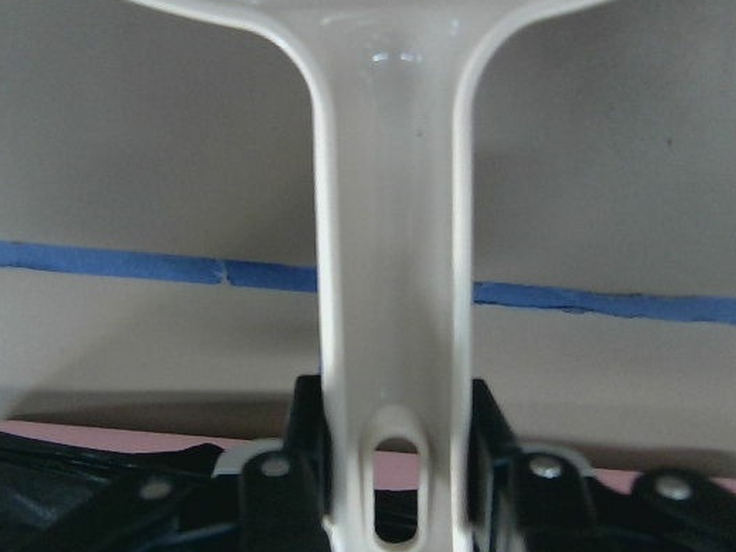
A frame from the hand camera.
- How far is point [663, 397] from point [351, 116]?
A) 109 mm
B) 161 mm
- B) 161 mm
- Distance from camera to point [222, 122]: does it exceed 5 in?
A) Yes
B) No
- A) Yes
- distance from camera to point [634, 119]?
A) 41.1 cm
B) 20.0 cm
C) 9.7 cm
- B) 20.0 cm
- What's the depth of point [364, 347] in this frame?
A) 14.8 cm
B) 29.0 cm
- A) 14.8 cm
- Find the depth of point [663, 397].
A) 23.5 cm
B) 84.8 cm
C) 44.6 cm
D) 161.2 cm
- A) 23.5 cm
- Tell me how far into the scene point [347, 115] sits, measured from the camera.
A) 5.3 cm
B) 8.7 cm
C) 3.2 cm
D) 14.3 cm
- D) 14.3 cm
